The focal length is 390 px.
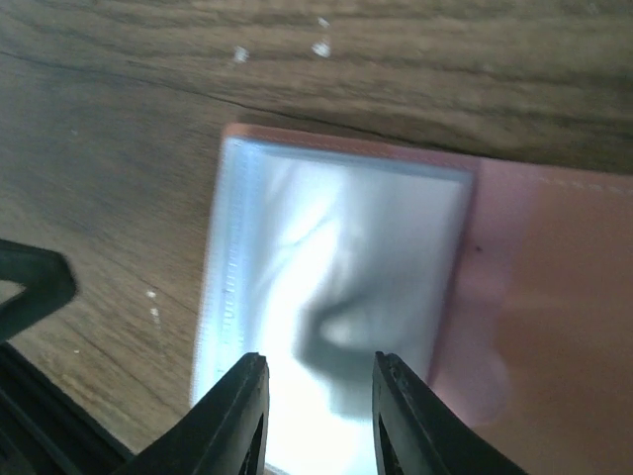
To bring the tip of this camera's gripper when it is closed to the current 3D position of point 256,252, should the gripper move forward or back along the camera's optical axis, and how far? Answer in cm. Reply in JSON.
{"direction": "forward", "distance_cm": 2.1}

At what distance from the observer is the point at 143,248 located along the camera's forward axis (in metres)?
0.175

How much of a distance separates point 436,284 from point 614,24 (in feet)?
0.230

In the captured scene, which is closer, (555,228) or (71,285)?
(555,228)

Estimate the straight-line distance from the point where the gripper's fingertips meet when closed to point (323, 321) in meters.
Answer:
0.017

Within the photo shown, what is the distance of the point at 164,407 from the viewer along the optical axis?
180 millimetres

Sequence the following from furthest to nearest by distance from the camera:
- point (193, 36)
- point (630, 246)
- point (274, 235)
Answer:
point (193, 36)
point (274, 235)
point (630, 246)

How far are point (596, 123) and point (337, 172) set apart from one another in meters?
0.060

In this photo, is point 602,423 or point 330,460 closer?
point 602,423

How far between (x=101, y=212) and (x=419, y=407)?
178 millimetres

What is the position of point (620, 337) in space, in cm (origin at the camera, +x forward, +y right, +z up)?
(8.9, 7.1, -2.3)

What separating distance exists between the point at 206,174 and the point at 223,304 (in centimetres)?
5.5

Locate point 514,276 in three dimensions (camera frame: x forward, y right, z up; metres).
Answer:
(0.098, 0.051, -0.010)

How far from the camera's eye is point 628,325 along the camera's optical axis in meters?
0.088

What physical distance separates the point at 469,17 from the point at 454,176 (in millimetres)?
41

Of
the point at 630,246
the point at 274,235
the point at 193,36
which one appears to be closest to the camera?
the point at 630,246

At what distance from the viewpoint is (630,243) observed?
0.282ft

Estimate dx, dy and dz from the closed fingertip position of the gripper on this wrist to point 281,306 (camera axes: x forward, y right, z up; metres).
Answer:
(0.017, -0.011, 0.014)

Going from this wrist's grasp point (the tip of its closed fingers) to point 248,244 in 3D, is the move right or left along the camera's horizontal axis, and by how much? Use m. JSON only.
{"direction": "left", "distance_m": 0.022}

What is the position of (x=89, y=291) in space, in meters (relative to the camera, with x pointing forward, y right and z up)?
(0.202, -0.119, -0.028)

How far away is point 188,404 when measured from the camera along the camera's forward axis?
0.562 feet

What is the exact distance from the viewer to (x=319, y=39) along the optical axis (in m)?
0.119

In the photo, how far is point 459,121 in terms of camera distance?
0.101 m

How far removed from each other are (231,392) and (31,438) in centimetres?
27.0

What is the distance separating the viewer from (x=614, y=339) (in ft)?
0.293

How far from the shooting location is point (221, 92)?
14.1 cm
